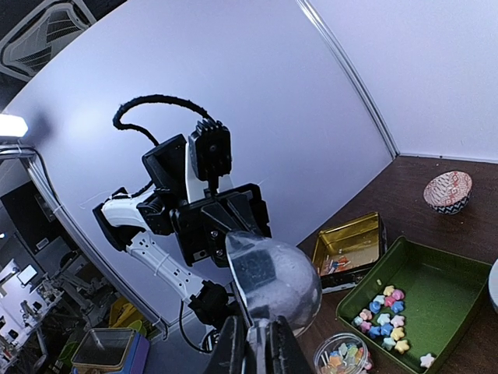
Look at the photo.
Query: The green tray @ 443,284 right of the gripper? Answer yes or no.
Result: Yes.
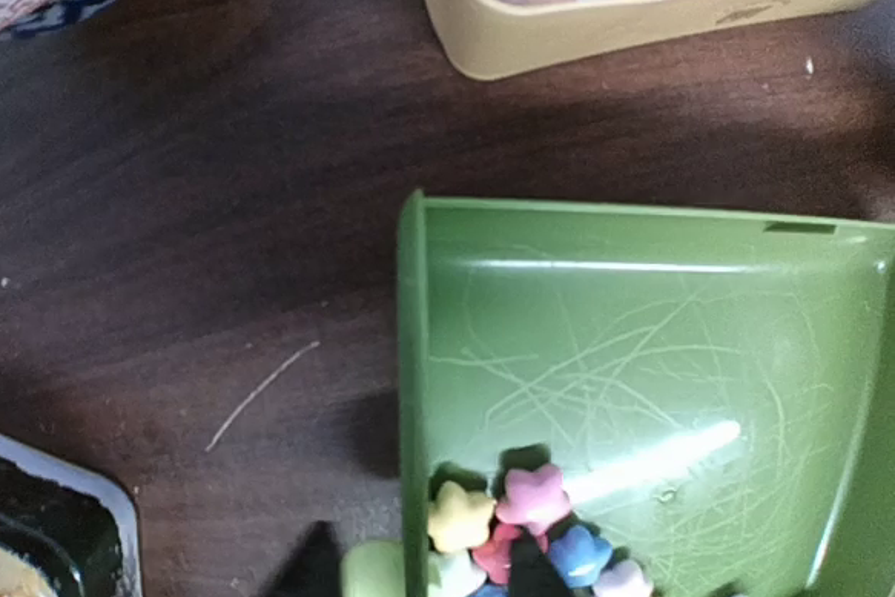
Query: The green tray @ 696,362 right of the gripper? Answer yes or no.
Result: Yes.
